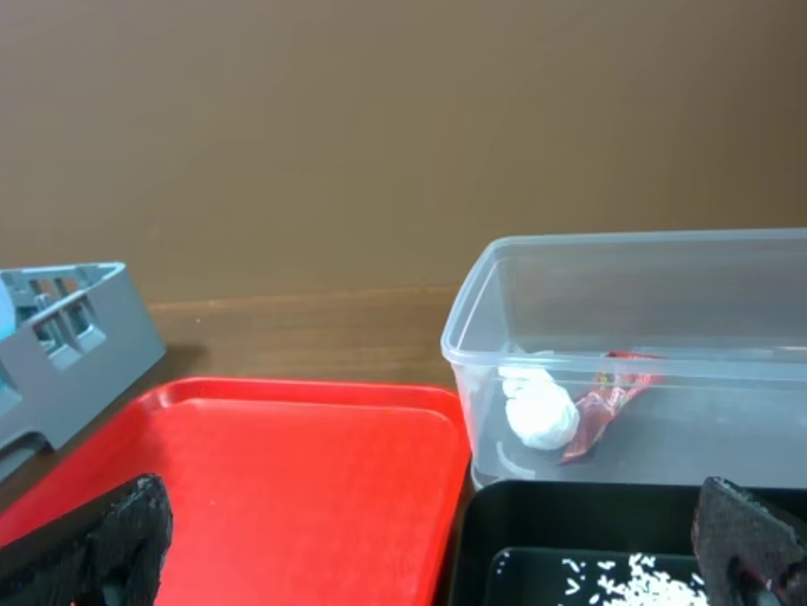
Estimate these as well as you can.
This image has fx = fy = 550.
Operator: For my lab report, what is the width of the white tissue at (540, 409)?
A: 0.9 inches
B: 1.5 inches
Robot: B
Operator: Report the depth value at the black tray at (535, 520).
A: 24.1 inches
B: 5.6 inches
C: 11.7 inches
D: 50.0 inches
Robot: C
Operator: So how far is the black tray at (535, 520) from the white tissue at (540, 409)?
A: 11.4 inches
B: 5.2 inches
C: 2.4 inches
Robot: C
